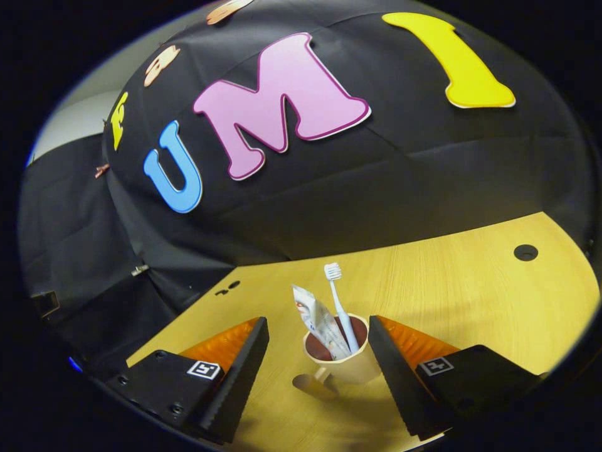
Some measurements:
(1) Can the camera see the white toothbrush right now?
Solution: yes
